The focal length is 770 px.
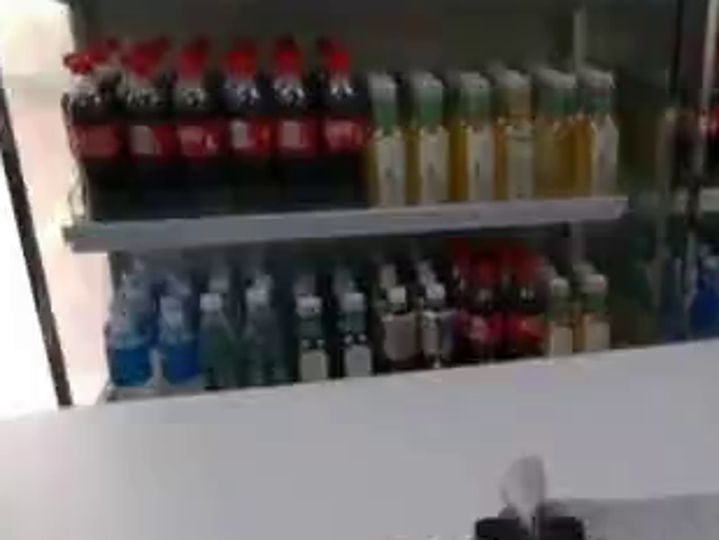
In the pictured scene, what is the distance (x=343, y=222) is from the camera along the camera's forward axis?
4.048ft

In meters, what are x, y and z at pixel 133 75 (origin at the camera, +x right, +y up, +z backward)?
(-0.323, 0.281, -1.220)

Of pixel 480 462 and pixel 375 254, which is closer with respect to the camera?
pixel 480 462

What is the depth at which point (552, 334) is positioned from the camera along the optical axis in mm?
1335

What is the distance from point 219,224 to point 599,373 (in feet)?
2.696

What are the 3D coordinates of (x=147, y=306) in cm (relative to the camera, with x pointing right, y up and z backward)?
(-34.9, -6.4, -136.4)

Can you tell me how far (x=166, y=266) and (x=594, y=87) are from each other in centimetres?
82.1

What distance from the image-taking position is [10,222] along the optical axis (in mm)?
1855

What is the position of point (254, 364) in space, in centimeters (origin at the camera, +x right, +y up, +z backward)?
(-16.9, -15.9, -131.1)

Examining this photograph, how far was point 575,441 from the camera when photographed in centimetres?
41.8

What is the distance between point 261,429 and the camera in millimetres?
457

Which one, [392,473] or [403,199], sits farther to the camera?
[403,199]

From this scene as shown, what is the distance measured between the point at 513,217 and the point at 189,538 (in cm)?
97.4

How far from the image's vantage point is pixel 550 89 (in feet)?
4.131

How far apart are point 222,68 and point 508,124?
1.487 ft

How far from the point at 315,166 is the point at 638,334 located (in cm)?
62.5

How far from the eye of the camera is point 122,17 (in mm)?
1484

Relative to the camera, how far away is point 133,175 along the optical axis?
4.065ft

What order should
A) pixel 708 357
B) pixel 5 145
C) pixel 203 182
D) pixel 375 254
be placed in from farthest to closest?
pixel 375 254
pixel 203 182
pixel 5 145
pixel 708 357

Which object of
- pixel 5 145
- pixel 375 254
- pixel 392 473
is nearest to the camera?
pixel 392 473

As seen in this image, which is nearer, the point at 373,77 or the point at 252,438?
the point at 252,438

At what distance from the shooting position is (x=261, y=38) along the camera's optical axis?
1496 millimetres

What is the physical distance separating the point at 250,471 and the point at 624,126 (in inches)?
41.90
